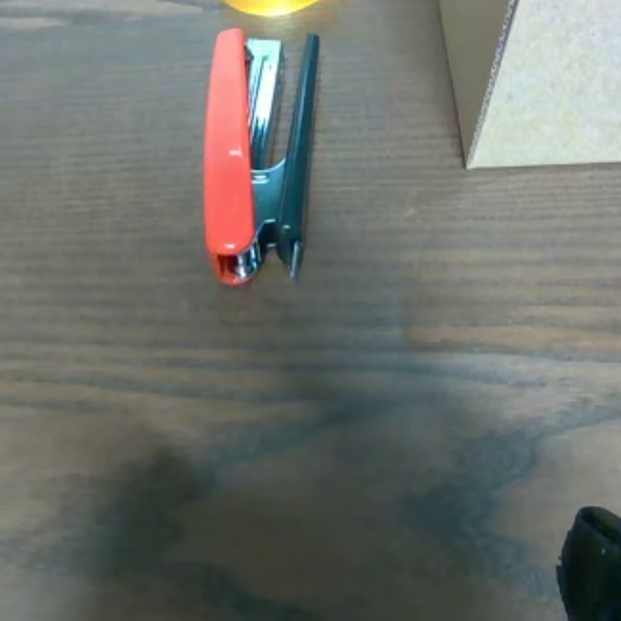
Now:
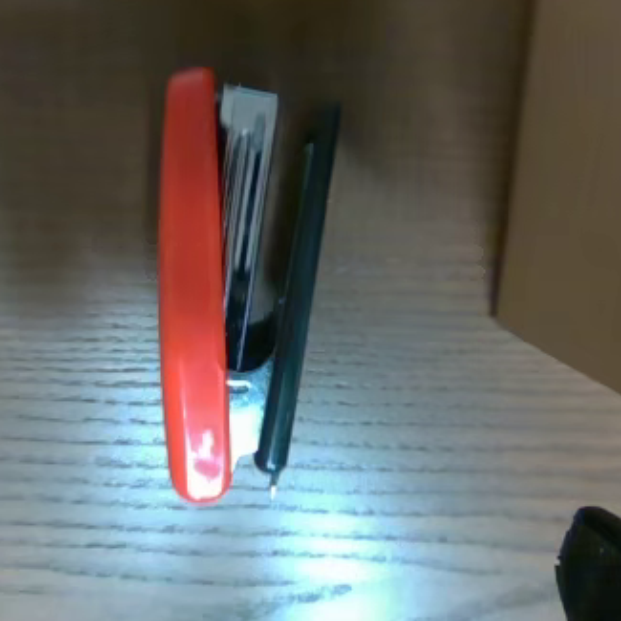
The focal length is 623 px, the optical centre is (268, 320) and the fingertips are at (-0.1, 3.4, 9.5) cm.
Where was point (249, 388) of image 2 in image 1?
[268, 178]
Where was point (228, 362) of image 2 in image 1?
[251, 160]
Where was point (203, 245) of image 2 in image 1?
[233, 92]
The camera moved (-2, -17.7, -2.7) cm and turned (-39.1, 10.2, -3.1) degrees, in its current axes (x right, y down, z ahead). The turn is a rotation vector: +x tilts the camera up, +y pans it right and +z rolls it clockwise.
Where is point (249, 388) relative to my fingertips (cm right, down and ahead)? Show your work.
Match in image 1: (268, 178)
Lens distortion: small
With the camera's turn undone = (268, 178) rotated by (39.1, -10.2, 3.1) degrees = (146, -493)
Parallax in y = -493 − 388 = -881 px
Pixels from centre = -493 − 320 = -813 px
Depth = (focal length × move down − pixels from centre × move ahead) / parallax = (623 × (-17.7) − (-813) × (-2.7)) / (-881) = (-11027.1 − 2195.1) / (-881) = -13222.2 / (-881) = 15.0 cm
Right of the camera = (x − centre x) × depth / focal length = (249 − 268) × 15.0 / 623 = -0.5 cm
Down from the camera = (y − centre y) × depth / focal length = (388 − 320) × 15.0 / 623 = 1.6 cm
From the fingertips = (right, down, depth) − fingertips = (-0.5, 1.6, 15.0) − (-0.1, 3.4, 9.5) = (-0.4, -1.8, 5.5) cm
Would closing now pinch that exact spot? no
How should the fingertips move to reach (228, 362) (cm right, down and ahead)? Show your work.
Match in image 1: (251, 160)
Lens distortion: small
With the camera's turn undone = (251, 160) rotated by (39.1, -10.2, 3.1) degrees = (117, -547)
Parallax in y = -547 − 362 = -909 px
Pixels from centre = -547 − 320 = -867 px
Depth = (focal length × move down − pixels from centre × move ahead) / parallax = (623 × (-17.7) − (-867) × (-2.7)) / (-909) = (-11027.1 − 2340.9) / (-909) = -13368 / (-909) = 14.7 cm
Right of the camera = (x − centre x) × depth / focal length = (228 − 268) × 14.7 / 623 = -0.9 cm
Down from the camera = (y − centre y) × depth / focal length = (362 − 320) × 14.7 / 623 = 1.0 cm
From the fingertips = (right, down, depth) − fingertips = (-0.9, 1.0, 14.7) − (-0.1, 3.4, 9.5) = (-0.8, -2.4, 5.2) cm
Would closing now pinch that exact spot? no
